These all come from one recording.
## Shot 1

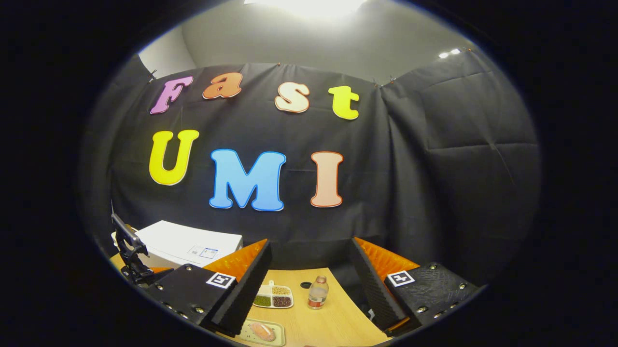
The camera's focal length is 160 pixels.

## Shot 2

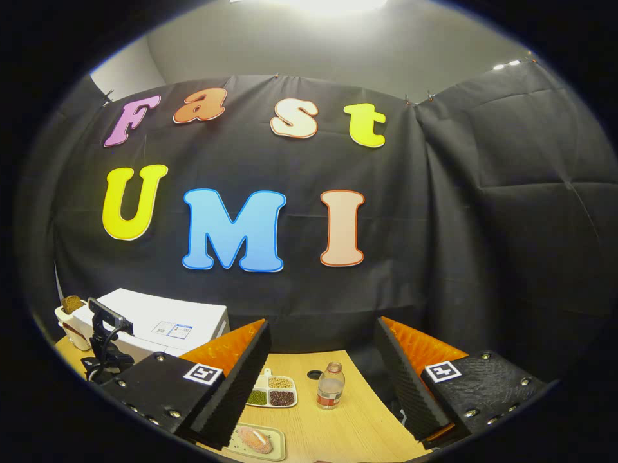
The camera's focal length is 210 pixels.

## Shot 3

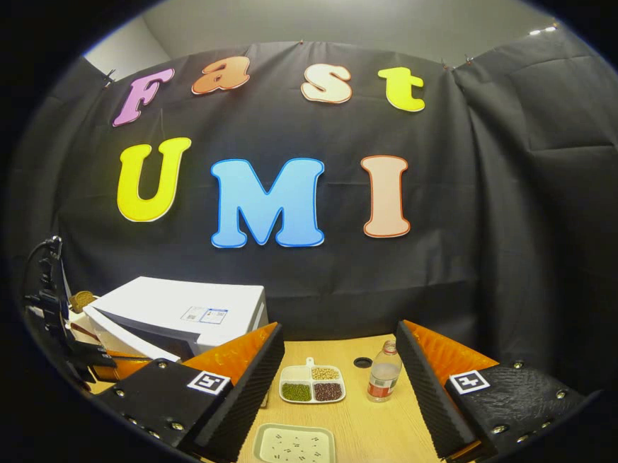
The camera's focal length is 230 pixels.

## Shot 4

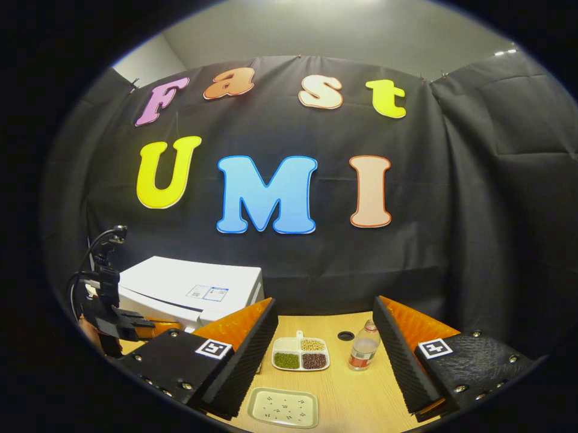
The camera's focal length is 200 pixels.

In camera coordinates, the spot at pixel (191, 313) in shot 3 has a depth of 395 mm.
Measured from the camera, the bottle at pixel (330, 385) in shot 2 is 318 mm away.
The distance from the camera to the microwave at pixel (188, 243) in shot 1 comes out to 344 mm.
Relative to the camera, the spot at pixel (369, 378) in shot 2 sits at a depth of 620 mm.
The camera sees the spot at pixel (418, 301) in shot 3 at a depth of 653 mm.
